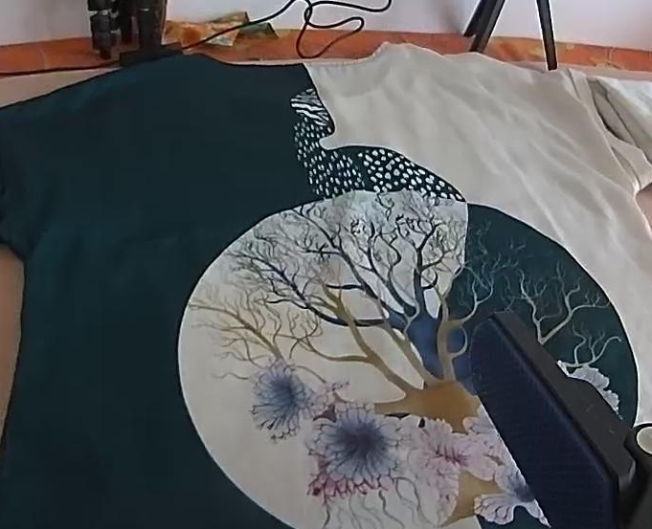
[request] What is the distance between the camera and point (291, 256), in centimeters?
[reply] 38.5 cm
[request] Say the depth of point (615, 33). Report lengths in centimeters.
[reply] 76.0 cm
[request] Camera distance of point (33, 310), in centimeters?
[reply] 32.3 cm
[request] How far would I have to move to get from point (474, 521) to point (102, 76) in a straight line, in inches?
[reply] 19.4 in
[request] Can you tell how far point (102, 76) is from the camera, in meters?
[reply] 0.519 m
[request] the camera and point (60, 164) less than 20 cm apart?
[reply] no
